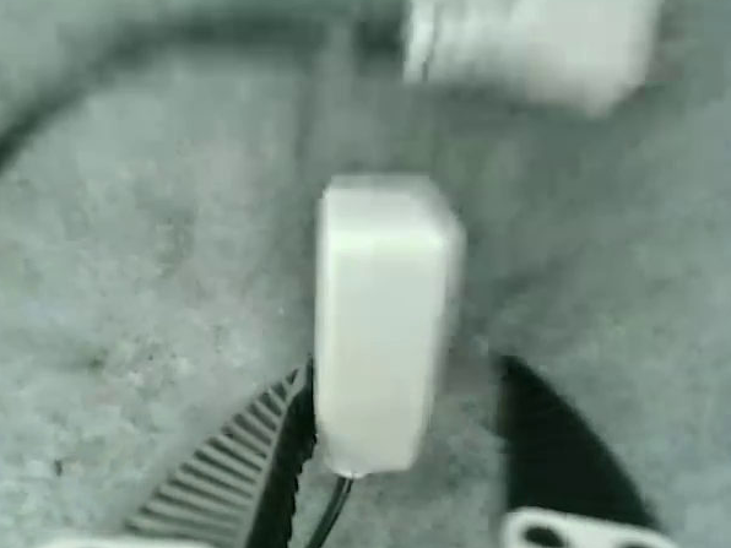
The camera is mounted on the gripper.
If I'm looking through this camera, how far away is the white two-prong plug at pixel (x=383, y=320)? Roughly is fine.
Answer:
10 centimetres
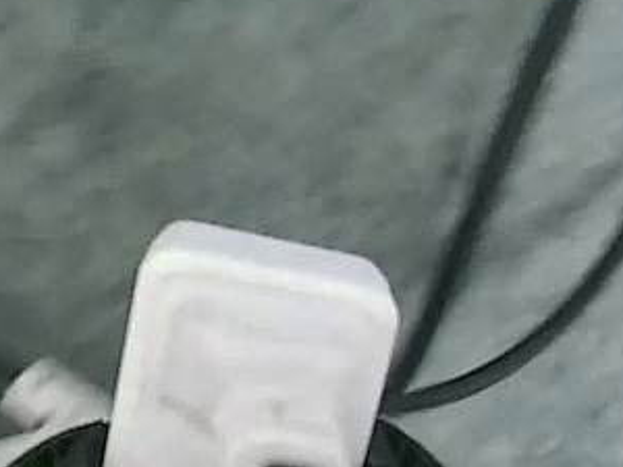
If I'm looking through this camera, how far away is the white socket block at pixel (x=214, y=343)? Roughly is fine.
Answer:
11 centimetres
